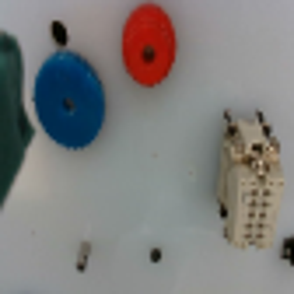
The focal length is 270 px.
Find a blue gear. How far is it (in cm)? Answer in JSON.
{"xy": [71, 99], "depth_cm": 31.9}
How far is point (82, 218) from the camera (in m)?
0.389
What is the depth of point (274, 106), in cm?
31.4
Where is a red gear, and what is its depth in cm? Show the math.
Location: (148, 40)
Edge pixels: (124, 45), (173, 45)
Size in pixels = 173 - 124 = 49 px
Real size ≈ 5.2 cm
Depth = focal length * real size / size in pixels = 270 * 5.2 / 49 = 28.7 cm
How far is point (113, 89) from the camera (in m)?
0.322
